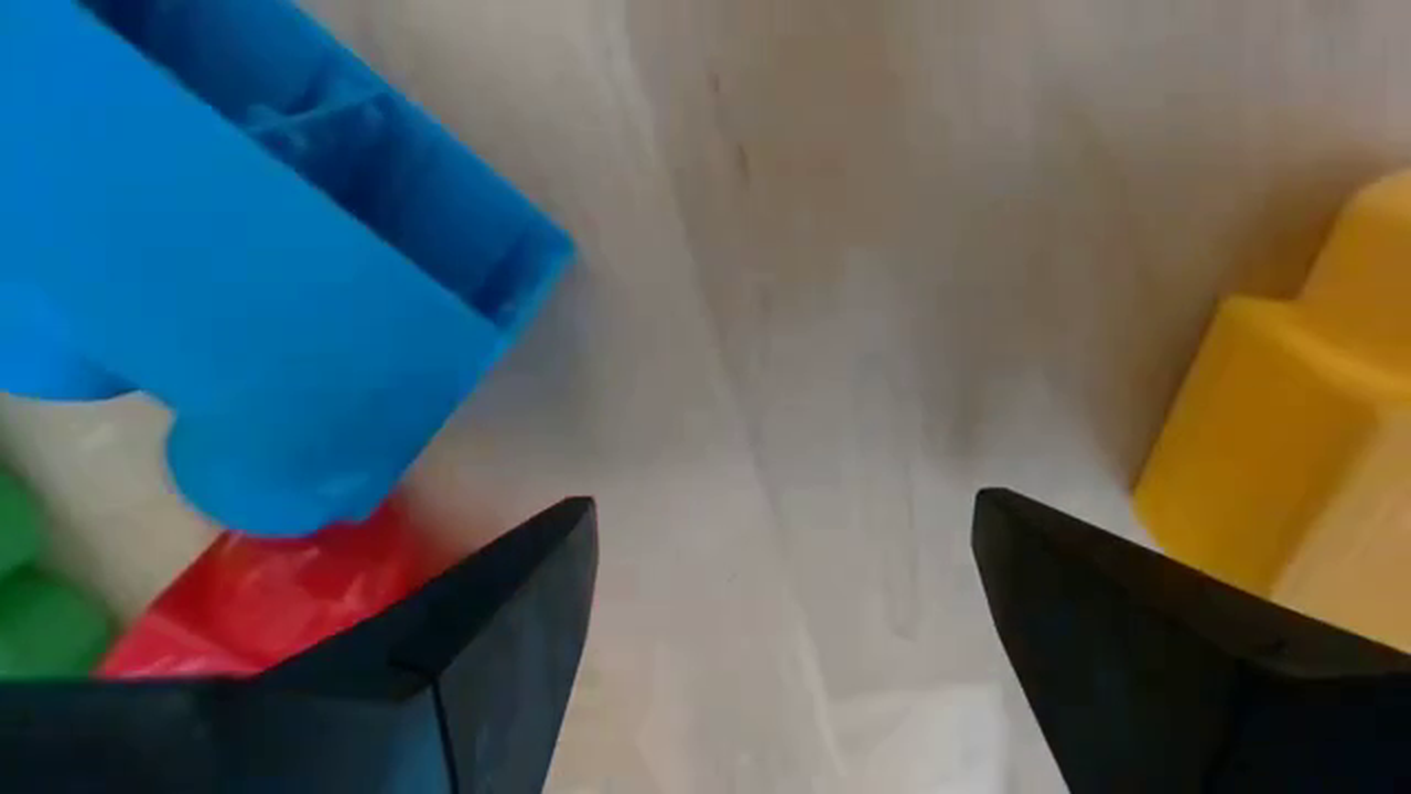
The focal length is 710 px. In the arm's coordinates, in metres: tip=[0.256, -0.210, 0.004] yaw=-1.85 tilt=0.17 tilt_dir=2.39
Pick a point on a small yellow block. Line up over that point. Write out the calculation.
Small yellow block: pixel (1301, 420)
Going straight down, the gripper lands at: (778, 466)
Error right in the image ≈ 0.061 m
Error up in the image ≈ 0.027 m
Image right, in the arm's axes = (cos(yaw), sin(yaw)) = (cos(-1.85), sin(-1.85)) = (-0.276, -0.961)
Image up, in the arm's axes = (-sin(yaw), cos(yaw)) = (0.961, -0.276)
Move = error right × image right + error up × image up = 0.061 × (-0.276, -0.961) + 0.027 × (0.961, -0.276) = (0.009, -0.066) m
New position = tip + move = (0.256, -0.210) + (0.009, -0.066) = (0.265, -0.276) m
Length of the move = √(0.009² + (-0.066)²) = 0.067 m
Lined up before moving (within 0.02 m)? 0.067 ≥ 0.02, so no
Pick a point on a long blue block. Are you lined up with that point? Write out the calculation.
Long blue block: pixel (252, 263)
Going straight down, the gripper lands at: (778, 466)
Error right in the image ≈ -0.058 m
Error up in the image ≈ 0.046 m
Image right, in the arm's axes = (cos(yaw), sin(yaw)) = (cos(-1.85), sin(-1.85)) = (-0.276, -0.961)
Image up, in the arm's axes = (-sin(yaw), cos(yaw)) = (0.961, -0.276)
Move = error right × image right + error up × image up = -0.058 × (-0.276, -0.961) + 0.046 × (0.961, -0.276) = (0.060, 0.043) m
New position = tip + move = (0.256, -0.210) + (0.060, 0.043) = (0.316, -0.167) m
Length of the move = √(0.060² + 0.043²) = 0.074 m
Lined up (within 0.02 m)? 0.074 ≥ 0.02, so no
